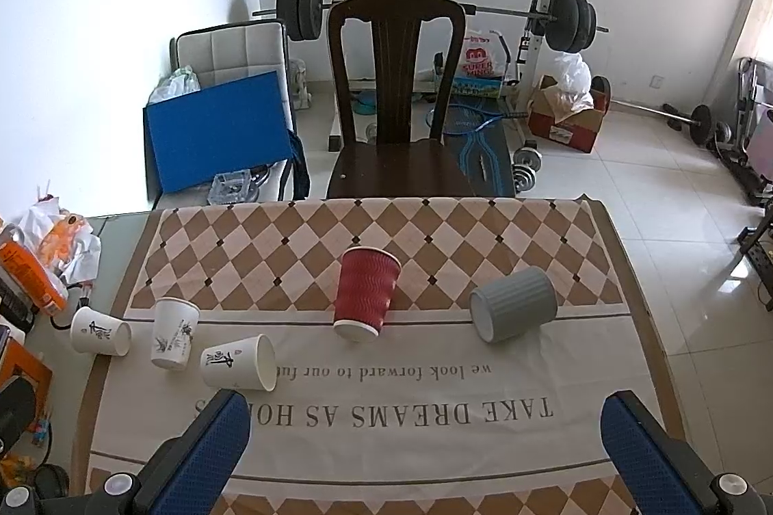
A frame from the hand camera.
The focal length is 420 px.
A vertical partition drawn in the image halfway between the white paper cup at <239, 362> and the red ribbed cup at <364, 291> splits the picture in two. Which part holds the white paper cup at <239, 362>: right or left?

Left.

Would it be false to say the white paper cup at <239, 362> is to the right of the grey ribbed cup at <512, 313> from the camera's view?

Yes.

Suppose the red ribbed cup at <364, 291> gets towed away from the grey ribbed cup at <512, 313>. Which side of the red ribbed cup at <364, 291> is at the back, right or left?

Right.

